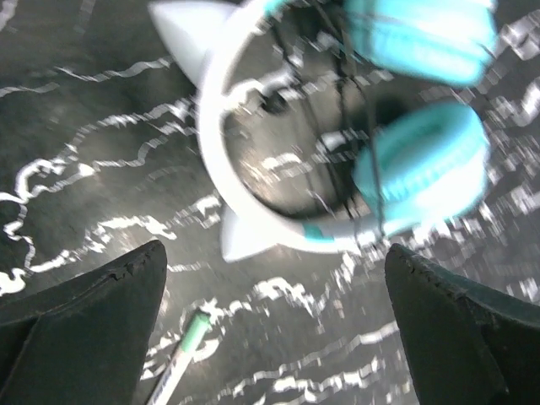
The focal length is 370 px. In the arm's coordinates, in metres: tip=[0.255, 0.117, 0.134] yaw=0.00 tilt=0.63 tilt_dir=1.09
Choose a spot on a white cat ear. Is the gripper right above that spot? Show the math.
White cat ear: pixel (188, 20)
Going straight down, the gripper lands at: (230, 188)
Offset right in the image ~ -0.018 m
Offset up in the image ~ 0.098 m
Image right, in the arm's axes = (cos(yaw), sin(yaw)) = (cos(0.00), sin(0.00)) = (1.000, 0.000)
Image up, in the arm's axes = (-sin(yaw), cos(yaw)) = (0.000, 1.000)
Move = offset right * image right + offset up * image up = -0.018 * (1.000, 0.000) + 0.098 * (0.000, 1.000) = (-0.018, 0.098) m
Target = tip + move = (0.255, 0.117) + (-0.018, 0.098) = (0.237, 0.215) m
Distance to move = sqrt((-0.018)**2 + 0.098**2) = 0.100 m
Lined up (within 0.02 m)? 0.100 >= 0.02, so no
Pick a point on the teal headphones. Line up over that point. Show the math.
Teal headphones: pixel (427, 40)
Going straight down, the gripper lands at: (230, 188)
Offset right in the image ~ 0.095 m
Offset up in the image ~ 0.086 m
Image right, in the arm's axes = (cos(yaw), sin(yaw)) = (cos(0.00), sin(0.00)) = (1.000, 0.000)
Image up, in the arm's axes = (-sin(yaw), cos(yaw)) = (0.000, 1.000)
Move = offset right * image right + offset up * image up = 0.095 * (1.000, 0.000) + 0.086 * (0.000, 1.000) = (0.095, 0.086) m
Target = tip + move = (0.255, 0.117) + (0.095, 0.086) = (0.350, 0.203) m
Distance to move = sqrt(0.095**2 + 0.086**2) = 0.128 m
Lined up to begin with (within 0.02 m)? 0.128 >= 0.02, so no
